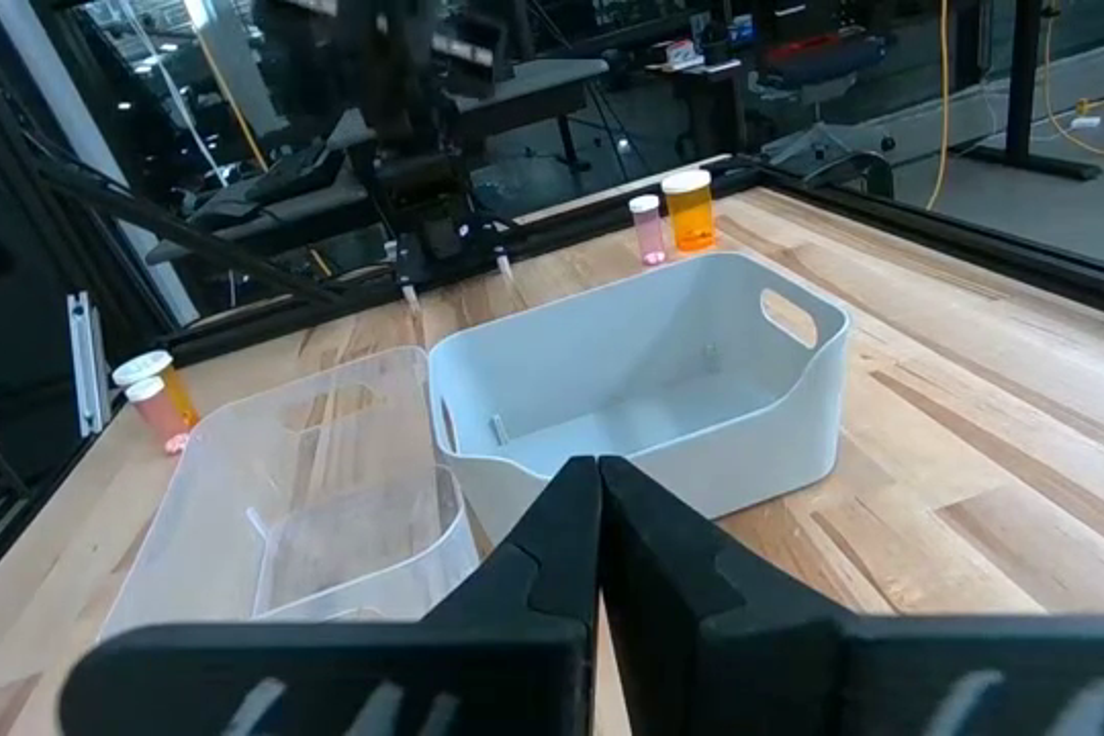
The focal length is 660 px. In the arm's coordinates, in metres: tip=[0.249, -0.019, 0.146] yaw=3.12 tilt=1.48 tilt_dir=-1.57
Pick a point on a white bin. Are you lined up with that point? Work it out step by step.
White bin: at (647, 371)
Spot straight below the gripper: below the picture
Gap right in the picture ≈ 0.025 m
Gap up in the picture ≈ 0.290 m
Picture right, in the arm's axes = (cos(yaw), sin(yaw)) = (cos(3.12), sin(3.12)) = (-1.000, 0.022)
Picture up, in the arm's axes = (-sin(yaw), cos(yaw)) = (-0.022, -1.000)
Move = gap right · picture right + gap up · picture up = 0.025 · (-1.000, 0.022) + 0.290 · (-0.022, -1.000) = (-0.031, -0.289) m
Target = tip + move = (0.249, -0.019) + (-0.031, -0.289) = (0.218, -0.308) m
Distance to move = √((-0.031)² + (-0.289)²) = 0.291 m
Lined up (within 0.02 m)? 0.291 ≥ 0.02, so no
